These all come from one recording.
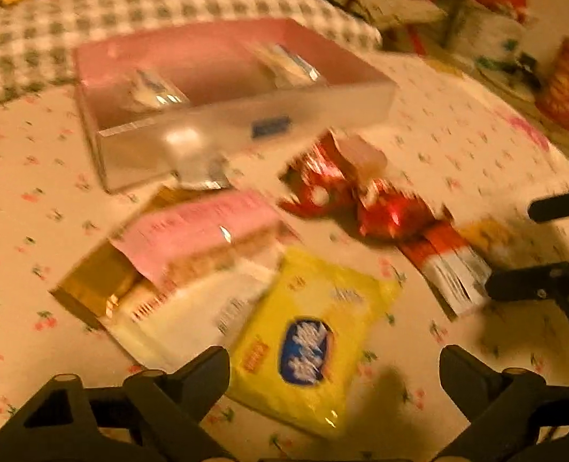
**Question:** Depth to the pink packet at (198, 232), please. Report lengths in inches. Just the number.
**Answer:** 7.6

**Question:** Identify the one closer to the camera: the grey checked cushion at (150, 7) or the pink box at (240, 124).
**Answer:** pink box

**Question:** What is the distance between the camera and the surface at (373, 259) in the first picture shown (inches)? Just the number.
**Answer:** 9.2

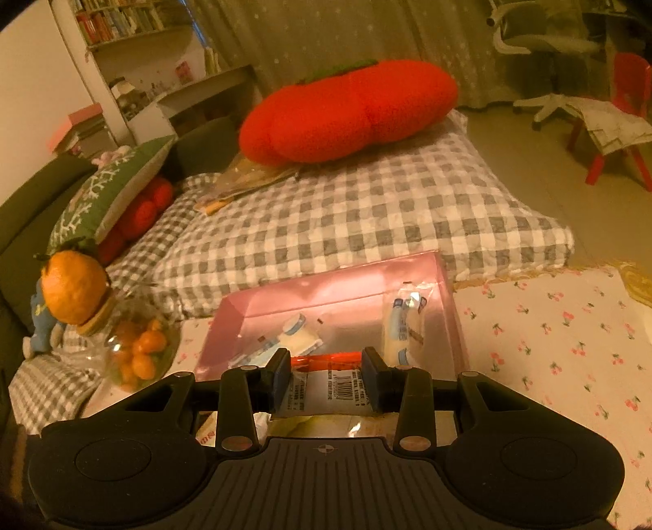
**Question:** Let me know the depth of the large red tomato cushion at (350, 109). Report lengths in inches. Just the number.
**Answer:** 13.2

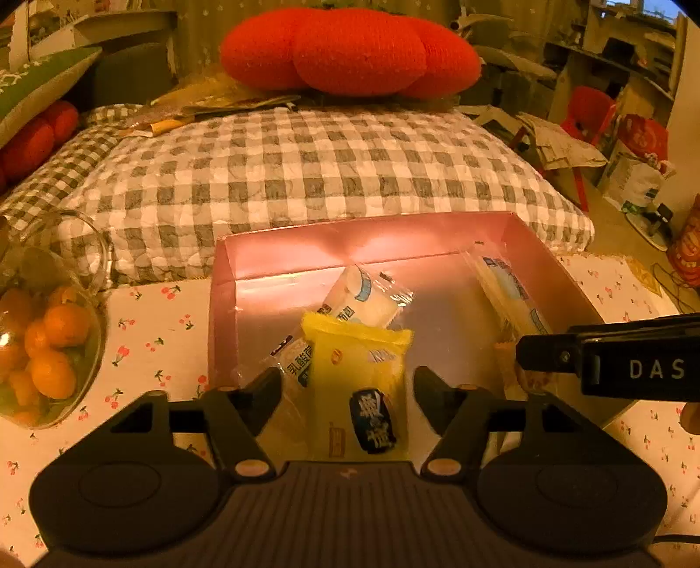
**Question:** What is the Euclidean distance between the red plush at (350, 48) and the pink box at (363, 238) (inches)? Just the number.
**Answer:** 8.0

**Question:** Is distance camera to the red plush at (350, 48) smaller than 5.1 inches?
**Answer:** No.

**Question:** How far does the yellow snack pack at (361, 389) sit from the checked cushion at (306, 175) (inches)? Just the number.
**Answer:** 7.2

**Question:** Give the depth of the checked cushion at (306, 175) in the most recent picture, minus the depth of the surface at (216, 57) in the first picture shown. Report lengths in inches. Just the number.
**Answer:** -6.7

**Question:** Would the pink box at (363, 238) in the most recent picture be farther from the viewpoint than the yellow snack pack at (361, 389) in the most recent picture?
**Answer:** Yes.

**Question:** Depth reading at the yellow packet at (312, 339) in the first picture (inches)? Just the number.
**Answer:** 6.7

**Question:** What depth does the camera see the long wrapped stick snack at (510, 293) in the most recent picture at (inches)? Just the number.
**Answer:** 8.4

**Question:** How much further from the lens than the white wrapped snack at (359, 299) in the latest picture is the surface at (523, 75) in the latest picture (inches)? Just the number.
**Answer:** 47.6

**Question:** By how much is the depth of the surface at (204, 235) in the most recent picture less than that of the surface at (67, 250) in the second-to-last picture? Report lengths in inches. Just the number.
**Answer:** 1.9

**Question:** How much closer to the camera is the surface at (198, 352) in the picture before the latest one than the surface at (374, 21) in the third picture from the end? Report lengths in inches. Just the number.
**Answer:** 33.0

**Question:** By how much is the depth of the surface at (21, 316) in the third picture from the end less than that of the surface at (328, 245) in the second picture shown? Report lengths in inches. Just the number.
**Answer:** 6.0

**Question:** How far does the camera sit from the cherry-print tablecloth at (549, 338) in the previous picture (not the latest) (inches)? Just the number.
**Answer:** 8.5

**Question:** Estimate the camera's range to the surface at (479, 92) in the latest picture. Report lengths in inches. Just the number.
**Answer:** 59.1

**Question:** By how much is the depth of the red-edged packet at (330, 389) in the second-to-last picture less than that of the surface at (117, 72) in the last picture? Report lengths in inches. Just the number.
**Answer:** 11.0

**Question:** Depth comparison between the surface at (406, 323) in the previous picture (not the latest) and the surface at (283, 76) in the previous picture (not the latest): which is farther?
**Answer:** surface at (283, 76) in the previous picture (not the latest)

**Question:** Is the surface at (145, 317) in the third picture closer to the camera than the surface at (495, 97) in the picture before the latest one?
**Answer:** Yes.

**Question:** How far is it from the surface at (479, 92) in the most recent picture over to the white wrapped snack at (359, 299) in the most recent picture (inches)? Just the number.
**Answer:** 75.2

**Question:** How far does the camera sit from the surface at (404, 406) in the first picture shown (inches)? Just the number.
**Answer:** 6.7

